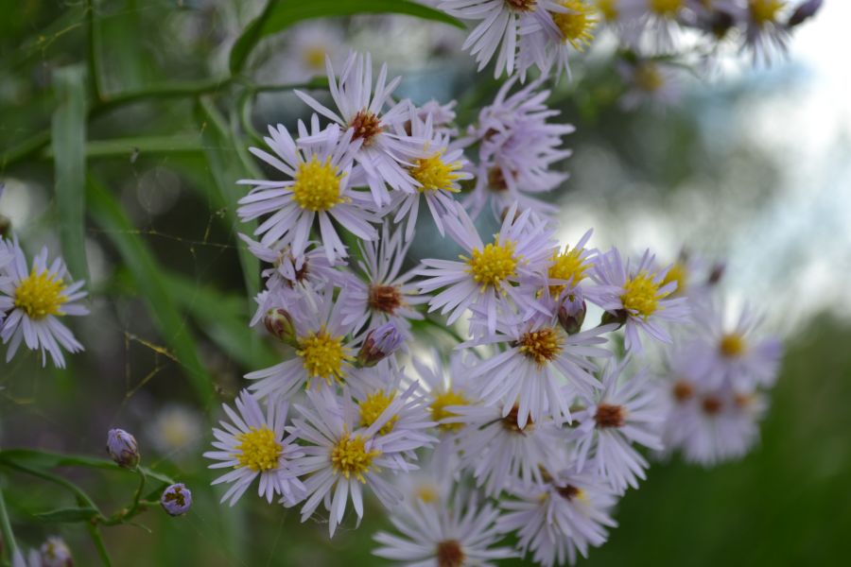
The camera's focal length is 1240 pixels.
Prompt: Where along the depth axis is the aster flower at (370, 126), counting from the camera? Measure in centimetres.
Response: 24.6 cm.

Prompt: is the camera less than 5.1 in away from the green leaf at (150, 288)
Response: No.

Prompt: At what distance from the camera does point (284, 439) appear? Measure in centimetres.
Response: 24.1 cm.

